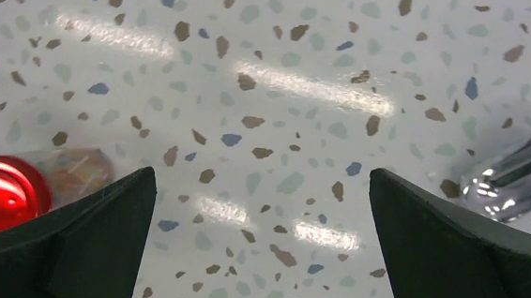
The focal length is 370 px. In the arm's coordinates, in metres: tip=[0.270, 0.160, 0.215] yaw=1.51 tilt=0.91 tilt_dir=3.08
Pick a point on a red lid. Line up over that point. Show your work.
Red lid: at (4, 192)
Spot straight below the gripper: (265, 158)
Offset right in the image: about -0.162 m
Offset up in the image: about -0.016 m
Image right, in the arm's axes = (cos(yaw), sin(yaw)) = (cos(1.51), sin(1.51)) = (0.061, 0.998)
Image up, in the arm's axes = (-sin(yaw), cos(yaw)) = (-0.998, 0.061)
Move = offset right * image right + offset up * image up = -0.162 * (0.061, 0.998) + (-0.016) * (-0.998, 0.061) = (0.006, -0.163) m
Target = tip + move = (0.270, 0.160) + (0.006, -0.163) = (0.276, -0.003) m
Length of the move = sqrt(0.006^2 + (-0.163)^2) = 0.163 m
Lined up before moving (within 0.02 m)? 0.163 >= 0.02, so no
